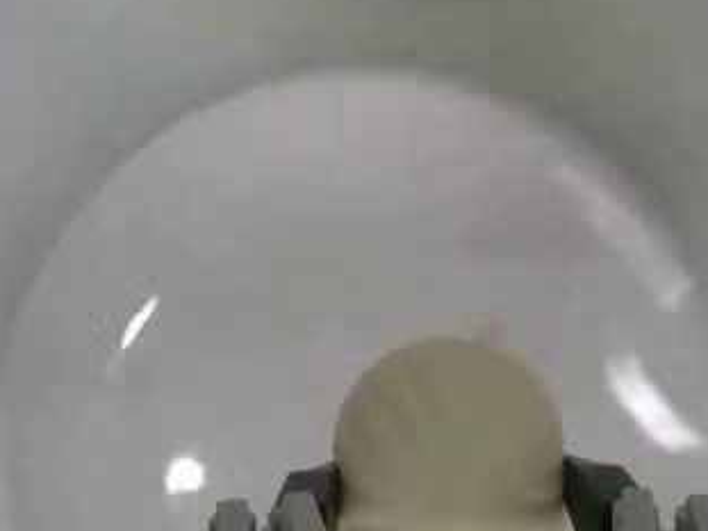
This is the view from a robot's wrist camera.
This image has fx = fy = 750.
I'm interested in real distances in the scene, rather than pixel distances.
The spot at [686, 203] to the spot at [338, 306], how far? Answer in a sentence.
The estimated distance from the spot at [338, 306] to the spot at [686, 203] is 177 mm.

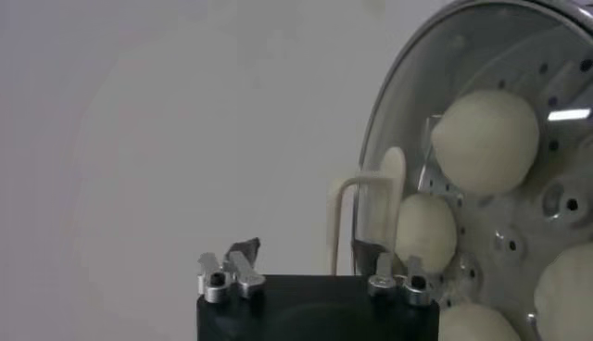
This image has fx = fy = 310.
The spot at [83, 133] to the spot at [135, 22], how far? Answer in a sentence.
The estimated distance from the spot at [135, 22] to the spot at [83, 133] is 205 mm.

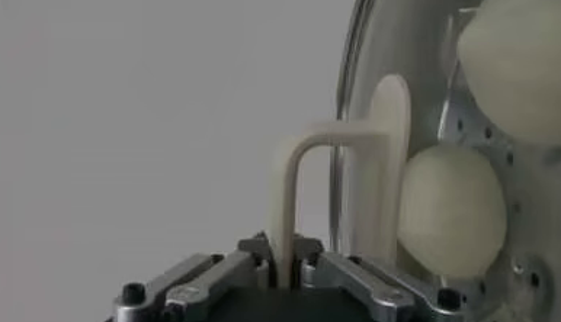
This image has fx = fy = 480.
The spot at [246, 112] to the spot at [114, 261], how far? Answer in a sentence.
The estimated distance from the spot at [114, 261] to the spot at [246, 112] is 226 mm.

